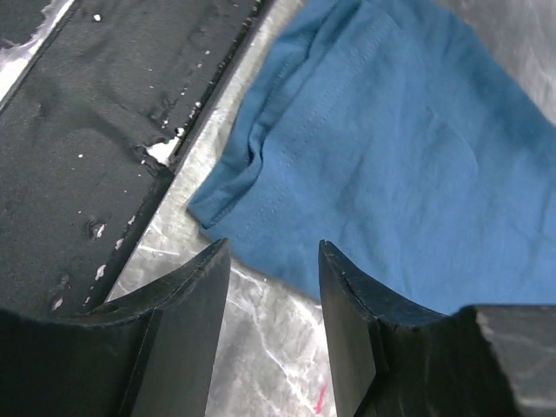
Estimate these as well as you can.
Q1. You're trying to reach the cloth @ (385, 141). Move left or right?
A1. right

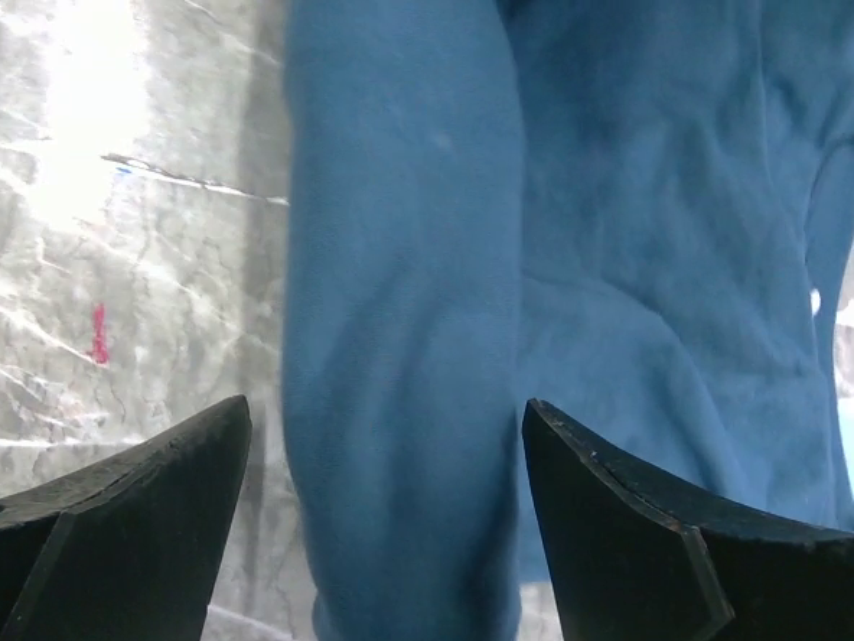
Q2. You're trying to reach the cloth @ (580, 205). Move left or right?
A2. right

